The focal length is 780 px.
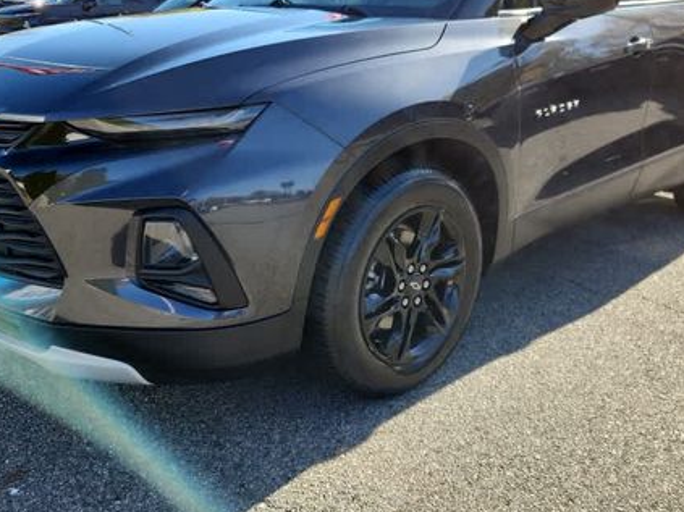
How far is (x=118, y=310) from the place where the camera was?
2.16m

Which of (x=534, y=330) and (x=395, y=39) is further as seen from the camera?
(x=534, y=330)

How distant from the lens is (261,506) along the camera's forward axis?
227 cm

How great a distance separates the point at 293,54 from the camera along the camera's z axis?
91.6 inches

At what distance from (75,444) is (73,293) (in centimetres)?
66

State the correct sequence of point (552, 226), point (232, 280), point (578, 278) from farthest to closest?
point (578, 278) → point (552, 226) → point (232, 280)

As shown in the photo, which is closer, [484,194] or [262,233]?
[262,233]

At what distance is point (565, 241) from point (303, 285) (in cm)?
261

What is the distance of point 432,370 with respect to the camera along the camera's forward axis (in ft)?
9.50

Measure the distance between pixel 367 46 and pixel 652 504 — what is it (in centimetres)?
164

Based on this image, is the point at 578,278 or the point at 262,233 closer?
the point at 262,233

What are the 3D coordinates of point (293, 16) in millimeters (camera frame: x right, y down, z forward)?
(-181, -896, 2889)

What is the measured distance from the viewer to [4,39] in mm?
2806

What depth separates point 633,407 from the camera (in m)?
2.74

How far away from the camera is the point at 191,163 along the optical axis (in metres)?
2.09

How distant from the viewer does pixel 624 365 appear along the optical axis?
304 cm

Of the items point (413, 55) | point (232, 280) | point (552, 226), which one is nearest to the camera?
point (232, 280)

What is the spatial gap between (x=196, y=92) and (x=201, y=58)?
0.18 meters

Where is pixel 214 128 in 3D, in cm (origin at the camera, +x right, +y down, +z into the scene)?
(-35, -35, 213)

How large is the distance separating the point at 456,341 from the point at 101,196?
149cm

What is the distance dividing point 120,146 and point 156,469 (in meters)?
1.01

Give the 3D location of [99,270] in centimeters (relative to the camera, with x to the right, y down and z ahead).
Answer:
(-66, 4, 214)

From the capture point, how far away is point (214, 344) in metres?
2.22
